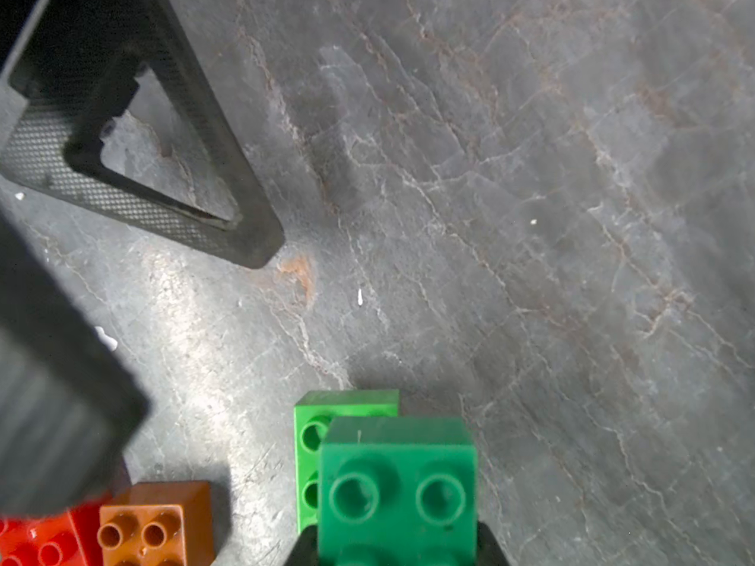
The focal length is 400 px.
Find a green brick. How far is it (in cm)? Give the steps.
Pixel: (399, 465)
Edge pixels: (318, 545), (476, 546)
Size in pixels = sqrt((476 - 318)^2 + (546 - 545)^2) = 158 px
Real size ≈ 3.0 cm
Distance from the camera = focal length * real size / size in pixels = 400 * 3.0 / 158 = 7.6 cm
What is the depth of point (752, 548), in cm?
15.3
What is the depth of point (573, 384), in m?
0.154
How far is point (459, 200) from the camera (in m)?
0.154
